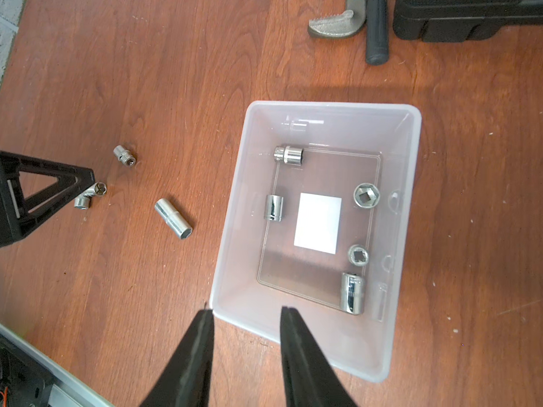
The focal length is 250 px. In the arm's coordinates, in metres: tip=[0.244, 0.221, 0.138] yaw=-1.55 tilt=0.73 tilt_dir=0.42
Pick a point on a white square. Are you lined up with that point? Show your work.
White square: at (319, 208)
Going straight down, the gripper lands at: (300, 277)
Error right in the image ≈ 0.020 m
Error up in the image ≈ 0.056 m
Image right, in the arm's axes = (cos(yaw), sin(yaw)) = (cos(-1.55), sin(-1.55)) = (0.021, -1.000)
Image up, in the arm's axes = (-sin(yaw), cos(yaw)) = (1.000, 0.021)
Move = error right * image right + error up * image up = 0.020 * (0.021, -1.000) + 0.056 * (1.000, 0.021) = (0.056, -0.019) m
Target = tip + move = (0.244, 0.221) + (0.056, -0.019) = (0.300, 0.202) m
Distance to move = sqrt(0.056^2 + (-0.019)^2) = 0.059 m
Lined up (within 0.02 m)? 0.059 >= 0.02, so no
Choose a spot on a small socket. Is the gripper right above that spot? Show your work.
Small socket: at (288, 155)
Going straight down, the gripper lands at: (300, 277)
Error right in the image ≈ -0.005 m
Error up in the image ≈ 0.100 m
Image right, in the arm's axes = (cos(yaw), sin(yaw)) = (cos(-1.55), sin(-1.55)) = (0.021, -1.000)
Image up, in the arm's axes = (-sin(yaw), cos(yaw)) = (1.000, 0.021)
Move = error right * image right + error up * image up = -0.005 * (0.021, -1.000) + 0.100 * (1.000, 0.021) = (0.100, 0.007) m
Target = tip + move = (0.244, 0.221) + (0.100, 0.007) = (0.344, 0.228) m
Distance to move = sqrt(0.100^2 + 0.007^2) = 0.100 m
Lined up (within 0.02 m)? 0.100 >= 0.02, so no
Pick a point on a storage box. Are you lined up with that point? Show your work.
Storage box: at (358, 139)
Going straight down, the gripper lands at: (300, 277)
Error right in the image ≈ 0.053 m
Error up in the image ≈ 0.102 m
Image right, in the arm's axes = (cos(yaw), sin(yaw)) = (cos(-1.55), sin(-1.55)) = (0.021, -1.000)
Image up, in the arm's axes = (-sin(yaw), cos(yaw)) = (1.000, 0.021)
Move = error right * image right + error up * image up = 0.053 * (0.021, -1.000) + 0.102 * (1.000, 0.021) = (0.103, -0.051) m
Target = tip + move = (0.244, 0.221) + (0.103, -0.051) = (0.347, 0.170) m
Distance to move = sqrt(0.103^2 + (-0.051)^2) = 0.115 m
Lined up (within 0.02 m)? 0.115 >= 0.02, so no
